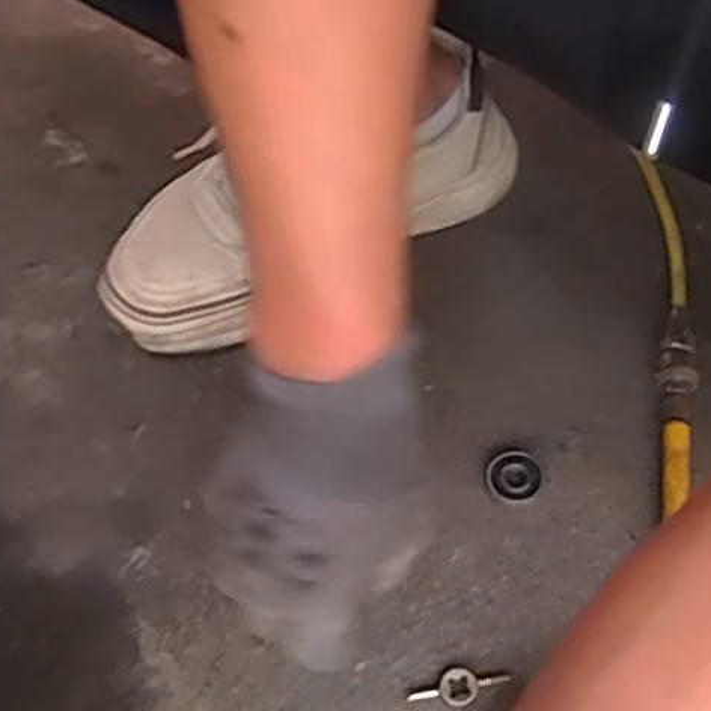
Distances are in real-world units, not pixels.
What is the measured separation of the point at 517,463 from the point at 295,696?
167 mm

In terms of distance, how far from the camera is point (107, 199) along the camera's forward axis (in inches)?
24.69

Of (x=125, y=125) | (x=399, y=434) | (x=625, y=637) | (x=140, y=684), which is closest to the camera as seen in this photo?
(x=625, y=637)

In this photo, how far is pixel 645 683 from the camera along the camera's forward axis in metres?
0.136

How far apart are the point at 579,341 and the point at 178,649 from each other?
0.283 m

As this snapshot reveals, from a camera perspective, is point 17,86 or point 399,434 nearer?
point 399,434

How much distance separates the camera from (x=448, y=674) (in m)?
0.434

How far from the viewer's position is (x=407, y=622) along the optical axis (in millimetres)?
456

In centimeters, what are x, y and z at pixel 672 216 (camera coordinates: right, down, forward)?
(19.7, -8.6, 55.7)

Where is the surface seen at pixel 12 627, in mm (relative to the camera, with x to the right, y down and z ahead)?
(-169, 139, 481)

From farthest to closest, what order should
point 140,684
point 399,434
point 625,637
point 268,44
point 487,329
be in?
point 487,329 → point 140,684 → point 399,434 → point 268,44 → point 625,637

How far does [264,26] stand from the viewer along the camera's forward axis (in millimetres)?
283

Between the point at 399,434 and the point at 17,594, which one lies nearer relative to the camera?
the point at 399,434

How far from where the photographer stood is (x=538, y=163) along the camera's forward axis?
58.4 cm

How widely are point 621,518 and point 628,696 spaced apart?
35.1 cm

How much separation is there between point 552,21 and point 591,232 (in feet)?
0.762

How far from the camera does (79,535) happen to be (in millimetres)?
504

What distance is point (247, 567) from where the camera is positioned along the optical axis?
347mm

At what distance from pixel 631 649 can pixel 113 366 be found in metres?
0.453

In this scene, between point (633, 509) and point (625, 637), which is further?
point (633, 509)

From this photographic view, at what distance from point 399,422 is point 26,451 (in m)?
0.279

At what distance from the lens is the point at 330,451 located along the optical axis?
331 millimetres

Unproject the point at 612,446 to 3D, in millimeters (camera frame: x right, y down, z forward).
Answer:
(145, 51, 496)
